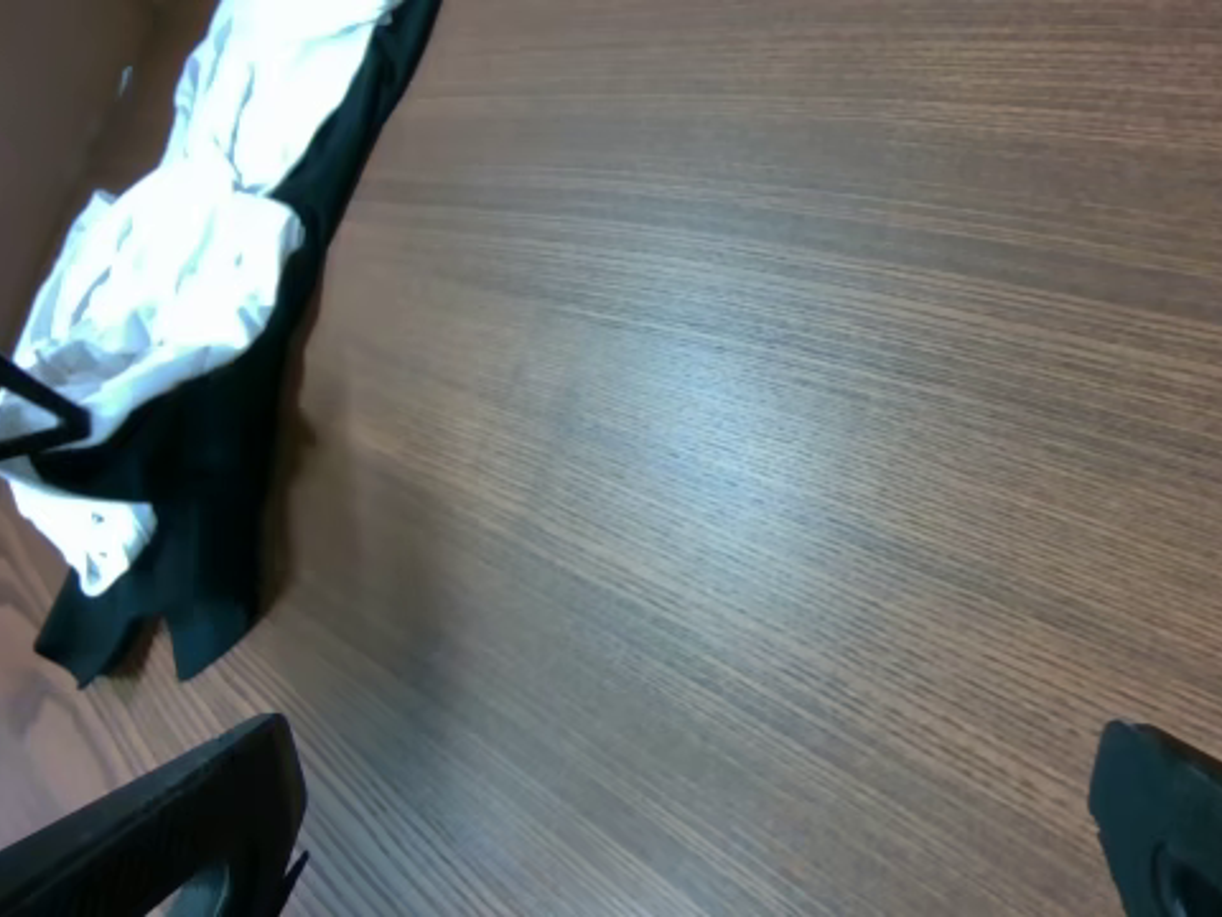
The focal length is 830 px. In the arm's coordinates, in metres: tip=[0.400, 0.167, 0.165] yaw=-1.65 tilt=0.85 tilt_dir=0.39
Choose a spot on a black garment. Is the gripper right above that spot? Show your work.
Black garment: at (189, 457)
Spot straight below the gripper: (991, 737)
Gap right in the image ~ -0.385 m
Gap up in the image ~ 0.132 m
Image right, in the arm's axes = (cos(yaw), sin(yaw)) = (cos(-1.65), sin(-1.65)) = (-0.079, -0.997)
Image up, in the arm's axes = (-sin(yaw), cos(yaw)) = (0.997, -0.079)
Move = gap right * image right + gap up * image up = -0.385 * (-0.079, -0.997) + 0.132 * (0.997, -0.079) = (0.162, 0.373) m
Target = tip + move = (0.400, 0.167) + (0.162, 0.373) = (0.562, 0.540) m
Distance to move = sqrt(0.162**2 + 0.373**2) = 0.407 m
Lined up (within 0.02 m)? 0.407 >= 0.02, so no
